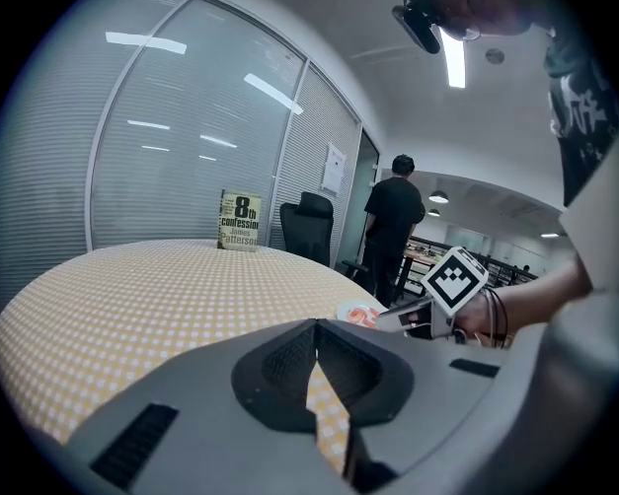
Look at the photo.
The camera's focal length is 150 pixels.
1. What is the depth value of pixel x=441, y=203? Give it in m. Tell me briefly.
Pixel x=441, y=203 is at a depth of 2.56 m.
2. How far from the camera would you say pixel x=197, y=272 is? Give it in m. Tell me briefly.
The distance between the lens and pixel x=197, y=272 is 0.36 m.
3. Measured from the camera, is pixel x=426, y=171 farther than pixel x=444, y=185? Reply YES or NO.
NO.
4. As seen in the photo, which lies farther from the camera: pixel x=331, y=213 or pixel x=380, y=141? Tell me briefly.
As for pixel x=331, y=213 and pixel x=380, y=141, the farther away is pixel x=380, y=141.
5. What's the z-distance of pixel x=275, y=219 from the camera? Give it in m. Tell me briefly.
Seen from the camera, pixel x=275, y=219 lies at a depth of 1.12 m.
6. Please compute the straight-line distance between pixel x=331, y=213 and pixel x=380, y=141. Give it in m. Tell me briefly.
Pixel x=331, y=213 and pixel x=380, y=141 sit about 2.10 m from each other.
